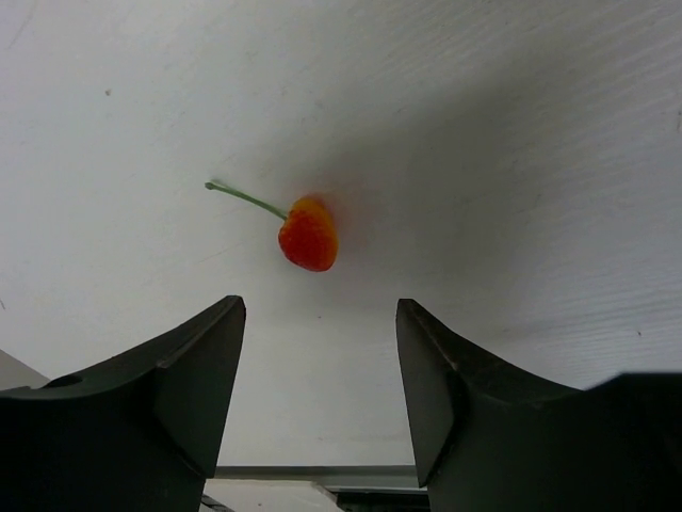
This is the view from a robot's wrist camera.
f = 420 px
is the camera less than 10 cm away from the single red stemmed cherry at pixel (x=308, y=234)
No

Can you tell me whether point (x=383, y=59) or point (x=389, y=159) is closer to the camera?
Point (x=383, y=59)

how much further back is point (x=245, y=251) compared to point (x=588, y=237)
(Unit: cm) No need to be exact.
Roughly 5 cm

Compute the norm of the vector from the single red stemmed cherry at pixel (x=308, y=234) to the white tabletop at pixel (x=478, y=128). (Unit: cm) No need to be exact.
Roughly 6 cm

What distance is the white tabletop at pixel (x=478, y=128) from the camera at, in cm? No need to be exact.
Roughly 12 cm

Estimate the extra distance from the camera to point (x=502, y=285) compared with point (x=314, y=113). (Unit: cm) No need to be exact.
Roughly 3 cm

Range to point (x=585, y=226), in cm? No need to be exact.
Roughly 14 cm

